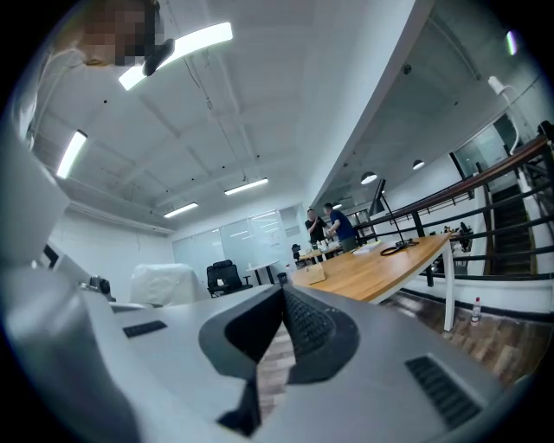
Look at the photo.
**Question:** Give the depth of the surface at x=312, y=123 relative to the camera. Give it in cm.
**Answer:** 227.2 centimeters

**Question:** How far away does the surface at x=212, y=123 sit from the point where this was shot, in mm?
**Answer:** 2180 millimeters

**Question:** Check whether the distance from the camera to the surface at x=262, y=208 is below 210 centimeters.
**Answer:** Nope

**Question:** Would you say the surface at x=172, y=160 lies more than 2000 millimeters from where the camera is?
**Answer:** Yep

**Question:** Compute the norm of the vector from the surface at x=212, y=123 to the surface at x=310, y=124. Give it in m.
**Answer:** 2.063 meters

